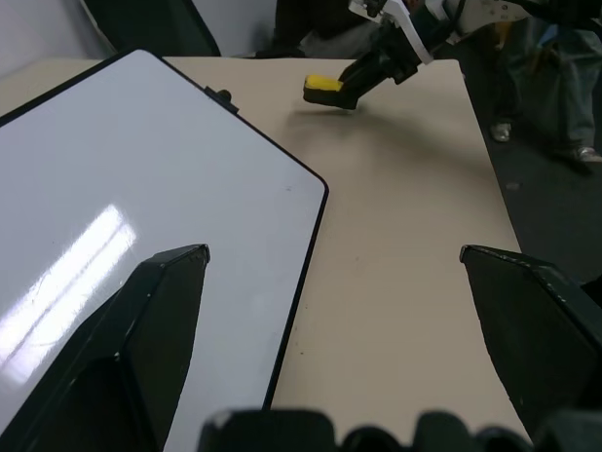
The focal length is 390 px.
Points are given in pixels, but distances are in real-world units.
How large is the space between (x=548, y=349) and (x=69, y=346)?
0.082m

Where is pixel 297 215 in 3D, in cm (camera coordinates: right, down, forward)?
(-0.3, -0.8, 31.2)

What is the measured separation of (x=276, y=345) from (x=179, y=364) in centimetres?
15.8

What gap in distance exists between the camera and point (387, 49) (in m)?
0.407

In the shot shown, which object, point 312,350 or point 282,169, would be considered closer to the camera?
point 312,350

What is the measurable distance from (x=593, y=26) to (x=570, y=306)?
1.167ft

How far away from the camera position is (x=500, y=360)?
85mm

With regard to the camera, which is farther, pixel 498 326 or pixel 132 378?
pixel 498 326

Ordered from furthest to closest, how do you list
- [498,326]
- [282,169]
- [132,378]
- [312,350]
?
[282,169], [312,350], [498,326], [132,378]

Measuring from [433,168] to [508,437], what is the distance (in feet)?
1.260

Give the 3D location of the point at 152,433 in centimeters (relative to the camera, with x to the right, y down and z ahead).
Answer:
(-2.6, 3.6, 6.6)

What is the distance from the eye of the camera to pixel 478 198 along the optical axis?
1.208 feet

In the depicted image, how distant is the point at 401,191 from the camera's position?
1.260 feet

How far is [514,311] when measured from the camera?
0.079 meters

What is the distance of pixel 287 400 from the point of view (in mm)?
219

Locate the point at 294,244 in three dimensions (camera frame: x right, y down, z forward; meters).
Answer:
(-0.005, 0.014, 0.291)

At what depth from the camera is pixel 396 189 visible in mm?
387

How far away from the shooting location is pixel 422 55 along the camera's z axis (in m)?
0.389

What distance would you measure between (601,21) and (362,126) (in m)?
0.247

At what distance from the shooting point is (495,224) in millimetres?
339

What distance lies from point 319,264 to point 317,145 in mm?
198

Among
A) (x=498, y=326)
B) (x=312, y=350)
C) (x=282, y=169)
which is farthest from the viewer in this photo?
(x=282, y=169)
